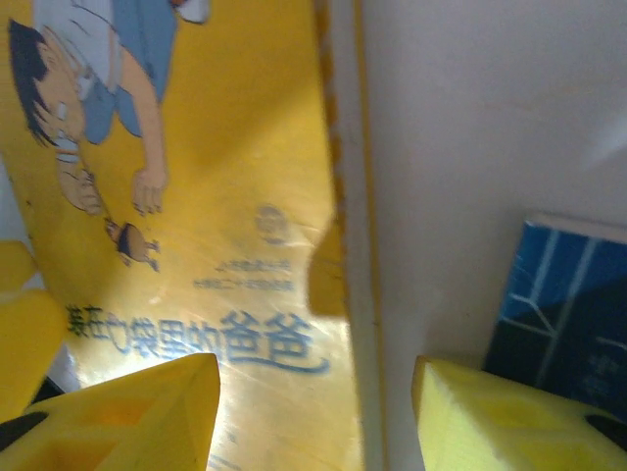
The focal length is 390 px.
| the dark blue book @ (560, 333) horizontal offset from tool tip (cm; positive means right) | 4.8 |
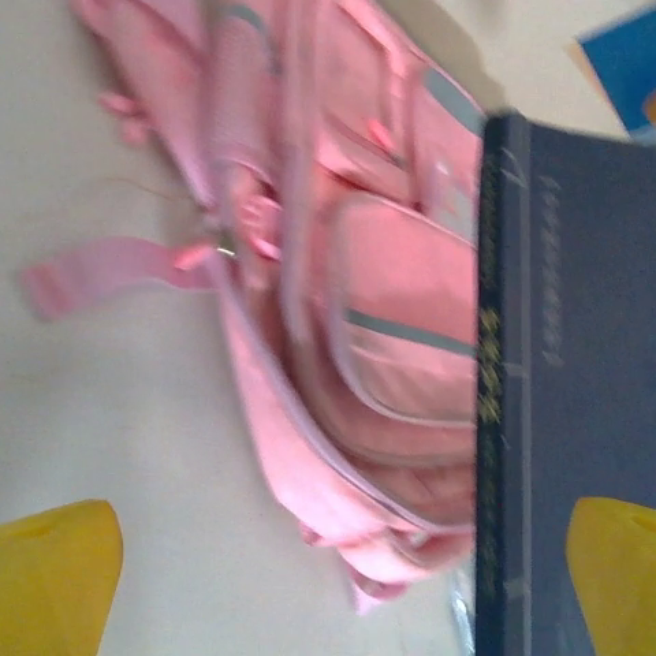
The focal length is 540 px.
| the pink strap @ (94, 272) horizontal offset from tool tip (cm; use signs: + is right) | -12.2 |
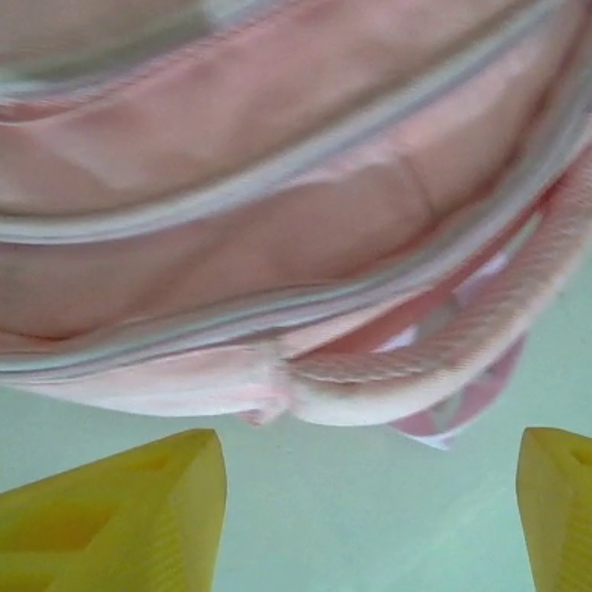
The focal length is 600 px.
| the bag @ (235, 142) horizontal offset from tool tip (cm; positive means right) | -3.1 |
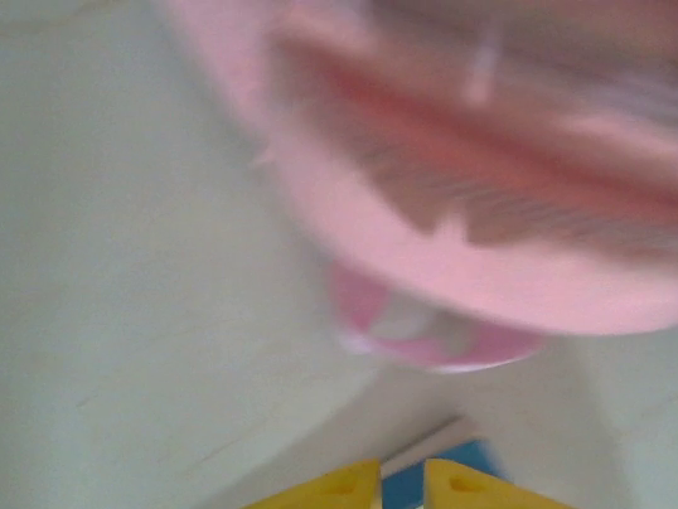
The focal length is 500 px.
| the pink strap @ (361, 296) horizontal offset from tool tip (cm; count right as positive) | -1.5 |
